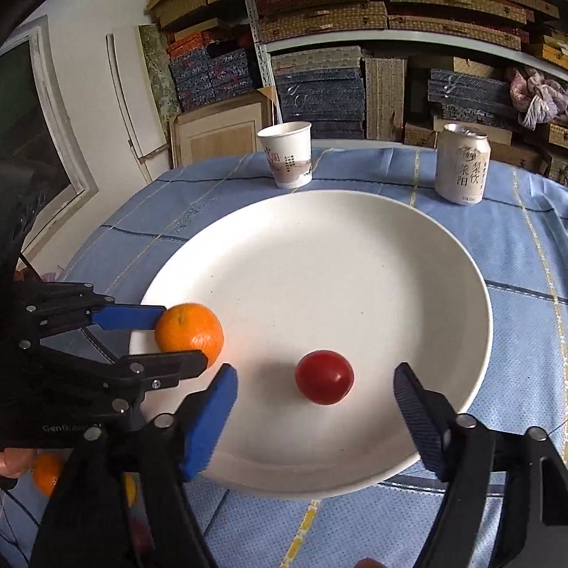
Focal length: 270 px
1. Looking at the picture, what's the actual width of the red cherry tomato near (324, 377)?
3.1 centimetres
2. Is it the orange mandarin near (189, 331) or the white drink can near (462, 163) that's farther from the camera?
The white drink can
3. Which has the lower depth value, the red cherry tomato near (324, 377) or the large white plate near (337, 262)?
The red cherry tomato
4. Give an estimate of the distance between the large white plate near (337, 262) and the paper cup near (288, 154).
18.4 centimetres
